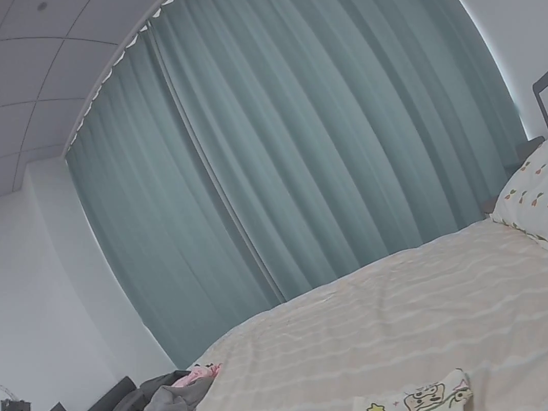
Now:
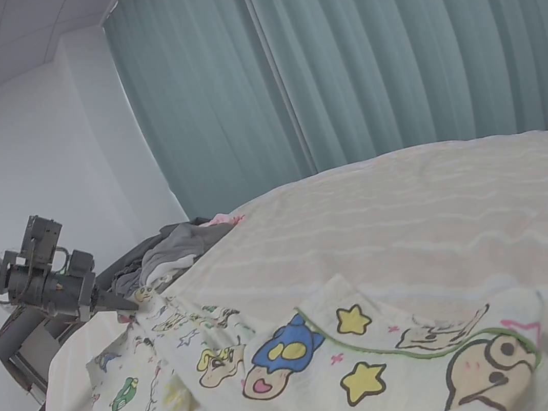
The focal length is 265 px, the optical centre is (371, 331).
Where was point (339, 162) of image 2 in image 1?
[301, 287]
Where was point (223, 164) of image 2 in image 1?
[193, 299]
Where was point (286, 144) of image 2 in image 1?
[249, 276]
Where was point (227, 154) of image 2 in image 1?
[195, 289]
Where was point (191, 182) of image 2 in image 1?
[165, 318]
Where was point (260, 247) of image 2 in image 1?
out of view
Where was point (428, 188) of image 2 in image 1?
[391, 338]
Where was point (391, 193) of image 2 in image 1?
[358, 348]
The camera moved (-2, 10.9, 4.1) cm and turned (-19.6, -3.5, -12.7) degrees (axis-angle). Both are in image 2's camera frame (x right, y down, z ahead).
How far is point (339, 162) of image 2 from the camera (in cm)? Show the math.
Same point in image 1: (301, 287)
Lens distortion: too large to triangulate
Depth by eye ≈ 143.7 cm
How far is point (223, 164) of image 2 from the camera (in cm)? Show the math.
Same point in image 1: (193, 299)
Lens distortion: too large to triangulate
Depth by eye ≈ 164.6 cm
